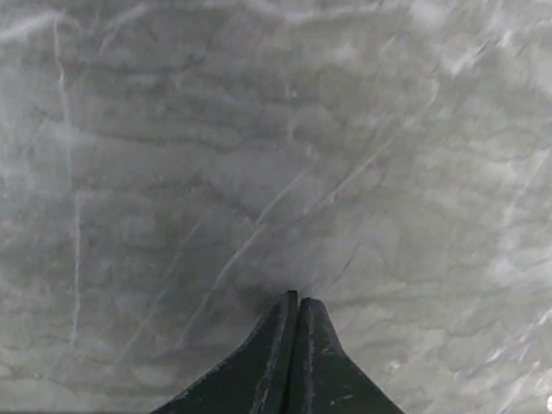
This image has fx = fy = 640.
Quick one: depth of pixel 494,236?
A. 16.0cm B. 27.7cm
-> A.
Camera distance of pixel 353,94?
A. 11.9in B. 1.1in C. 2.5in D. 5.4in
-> D.
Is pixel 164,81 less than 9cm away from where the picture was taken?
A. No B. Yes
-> A.
